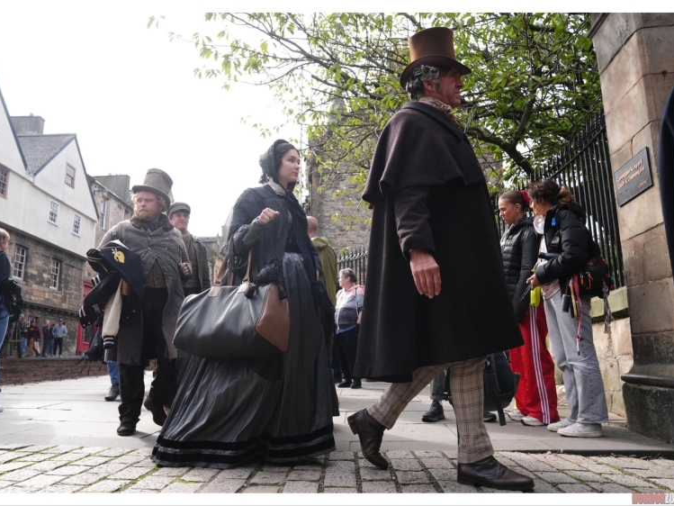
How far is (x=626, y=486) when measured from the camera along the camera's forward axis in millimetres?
2530

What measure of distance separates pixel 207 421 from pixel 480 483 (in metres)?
1.55

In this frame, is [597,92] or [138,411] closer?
[138,411]

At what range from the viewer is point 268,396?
3.16 meters

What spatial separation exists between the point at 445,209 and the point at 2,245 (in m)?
5.46

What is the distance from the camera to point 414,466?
292 cm

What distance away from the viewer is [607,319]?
4.23 m

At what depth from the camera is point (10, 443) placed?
3572mm

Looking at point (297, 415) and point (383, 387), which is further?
point (383, 387)

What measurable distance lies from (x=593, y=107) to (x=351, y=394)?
5.75 m

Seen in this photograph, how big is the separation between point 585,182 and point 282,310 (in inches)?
159

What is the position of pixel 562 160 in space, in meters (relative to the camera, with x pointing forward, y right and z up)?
(6.01, 2.58, 1.05)

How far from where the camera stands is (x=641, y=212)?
4.04 m

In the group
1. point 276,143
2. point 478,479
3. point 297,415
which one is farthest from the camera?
point 276,143

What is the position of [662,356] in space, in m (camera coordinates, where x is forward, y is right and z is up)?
(3.83, 2.37, -0.75)

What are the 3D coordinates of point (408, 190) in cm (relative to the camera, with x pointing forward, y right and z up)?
(258, 35, 31)

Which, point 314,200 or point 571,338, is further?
point 314,200

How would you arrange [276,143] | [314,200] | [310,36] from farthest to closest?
[314,200] > [310,36] > [276,143]

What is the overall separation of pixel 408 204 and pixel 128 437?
2.87 m

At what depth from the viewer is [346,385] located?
28.0 feet

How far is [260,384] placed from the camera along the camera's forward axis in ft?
10.3

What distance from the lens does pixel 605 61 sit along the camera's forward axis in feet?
15.0

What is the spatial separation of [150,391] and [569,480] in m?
3.28
